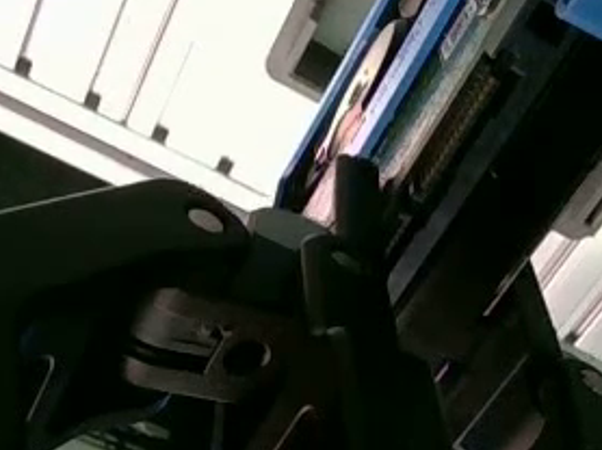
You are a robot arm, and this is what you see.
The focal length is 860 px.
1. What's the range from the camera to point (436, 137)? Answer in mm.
142 millimetres.
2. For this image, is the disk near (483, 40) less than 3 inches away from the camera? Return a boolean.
False
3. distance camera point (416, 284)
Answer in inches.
5.3 inches.
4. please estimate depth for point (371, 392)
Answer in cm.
9.2 centimetres.
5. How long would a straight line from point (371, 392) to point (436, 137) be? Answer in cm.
6.1 centimetres.
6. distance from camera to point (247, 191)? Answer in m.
0.503 metres.
